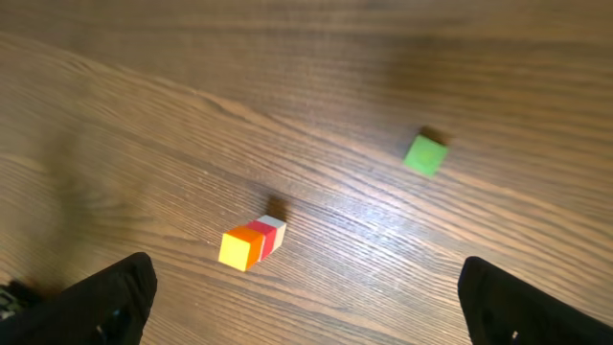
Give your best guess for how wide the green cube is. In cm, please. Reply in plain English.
About 2.8 cm across.
